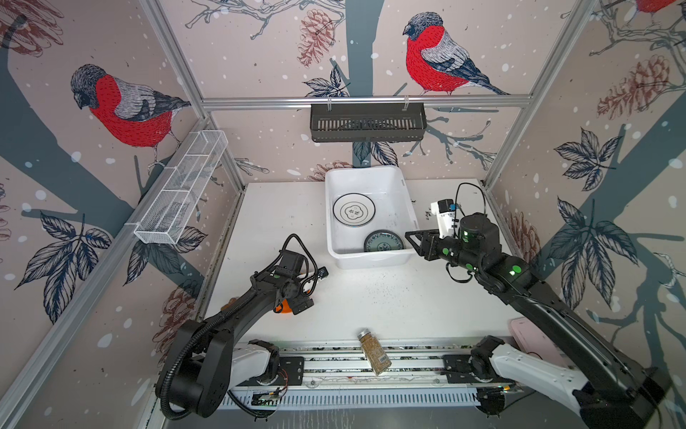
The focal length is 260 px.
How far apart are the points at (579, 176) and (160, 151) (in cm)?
123.1
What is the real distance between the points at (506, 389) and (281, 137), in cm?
113.4
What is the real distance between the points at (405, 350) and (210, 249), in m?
0.828
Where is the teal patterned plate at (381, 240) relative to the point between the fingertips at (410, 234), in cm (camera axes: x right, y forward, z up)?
-4.1, 31.1, -5.7
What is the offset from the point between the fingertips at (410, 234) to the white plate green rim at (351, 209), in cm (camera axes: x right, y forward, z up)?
-16.2, 40.3, 6.2
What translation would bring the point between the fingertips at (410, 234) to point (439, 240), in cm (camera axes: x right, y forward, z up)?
4.8, -9.2, -0.4
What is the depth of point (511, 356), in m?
0.606
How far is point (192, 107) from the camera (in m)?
0.932
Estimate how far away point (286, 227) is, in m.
1.089
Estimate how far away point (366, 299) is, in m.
0.891
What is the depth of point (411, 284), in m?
0.916
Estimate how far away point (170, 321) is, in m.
0.810
